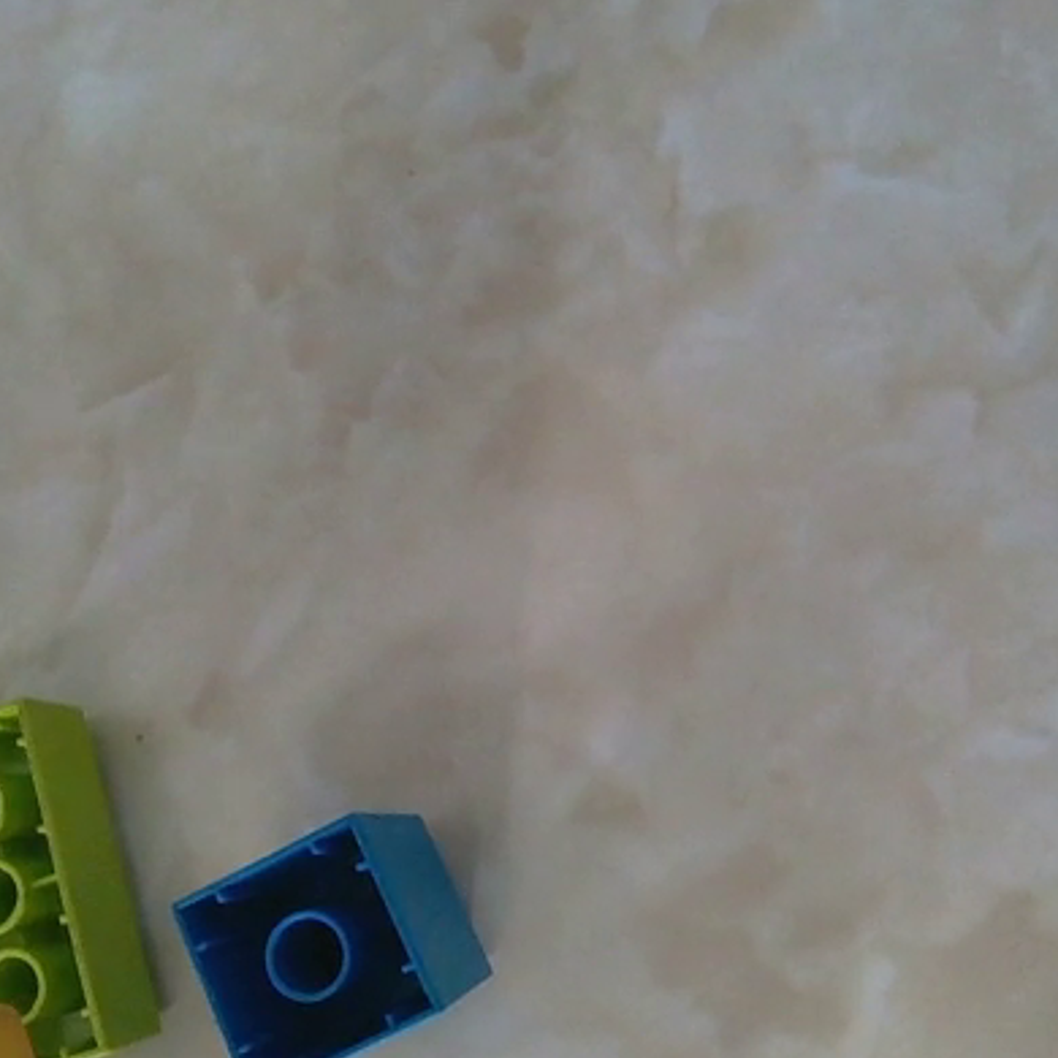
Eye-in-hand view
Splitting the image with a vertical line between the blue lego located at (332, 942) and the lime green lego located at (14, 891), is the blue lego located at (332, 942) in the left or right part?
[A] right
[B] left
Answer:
A
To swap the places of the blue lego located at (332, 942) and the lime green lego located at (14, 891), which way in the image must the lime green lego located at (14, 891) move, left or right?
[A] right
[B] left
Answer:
A
